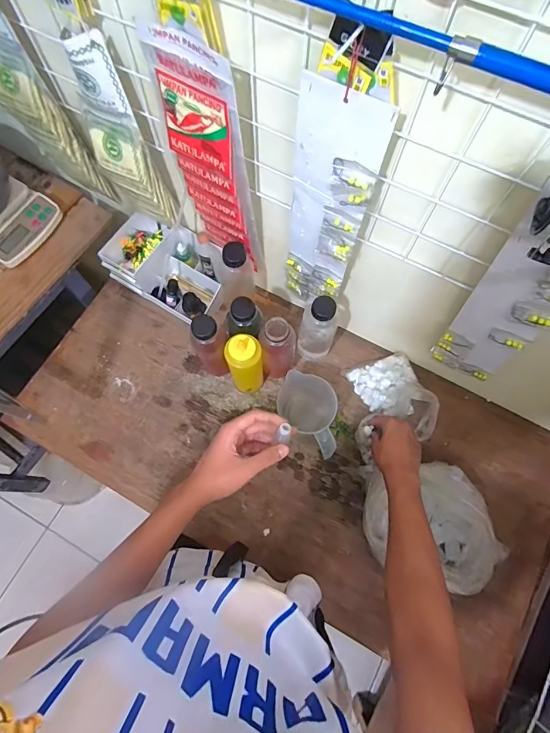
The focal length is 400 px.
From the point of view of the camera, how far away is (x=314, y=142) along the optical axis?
42.1 centimetres

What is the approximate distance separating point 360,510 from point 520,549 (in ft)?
0.889

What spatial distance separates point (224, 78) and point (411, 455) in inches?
22.14

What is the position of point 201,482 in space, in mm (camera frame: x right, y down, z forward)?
(-88, 140, 475)

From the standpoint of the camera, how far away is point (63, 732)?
22.1 centimetres

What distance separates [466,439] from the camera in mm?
755

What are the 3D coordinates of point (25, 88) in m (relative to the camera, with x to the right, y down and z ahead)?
(-0.354, -0.395, 0.561)

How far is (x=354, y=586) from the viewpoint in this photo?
667mm

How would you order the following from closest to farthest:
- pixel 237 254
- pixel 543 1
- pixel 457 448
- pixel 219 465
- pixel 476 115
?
1. pixel 543 1
2. pixel 476 115
3. pixel 219 465
4. pixel 237 254
5. pixel 457 448

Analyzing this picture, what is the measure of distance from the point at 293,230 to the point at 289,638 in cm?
51.2

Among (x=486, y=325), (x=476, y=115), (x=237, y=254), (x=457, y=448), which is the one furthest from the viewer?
(x=457, y=448)

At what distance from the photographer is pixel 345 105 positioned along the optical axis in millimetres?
371

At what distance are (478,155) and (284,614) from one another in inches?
19.57

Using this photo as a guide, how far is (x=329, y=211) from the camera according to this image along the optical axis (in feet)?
1.618

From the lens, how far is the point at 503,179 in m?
0.383

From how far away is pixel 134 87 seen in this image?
1.707ft

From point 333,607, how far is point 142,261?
712mm

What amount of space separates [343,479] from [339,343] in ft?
0.874

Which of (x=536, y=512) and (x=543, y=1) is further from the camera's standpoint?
(x=536, y=512)

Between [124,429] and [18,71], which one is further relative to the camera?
[124,429]

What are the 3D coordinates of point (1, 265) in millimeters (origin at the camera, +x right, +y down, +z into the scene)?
(-518, -190, 749)

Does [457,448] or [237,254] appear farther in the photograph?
[457,448]

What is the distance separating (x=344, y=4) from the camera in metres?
0.313
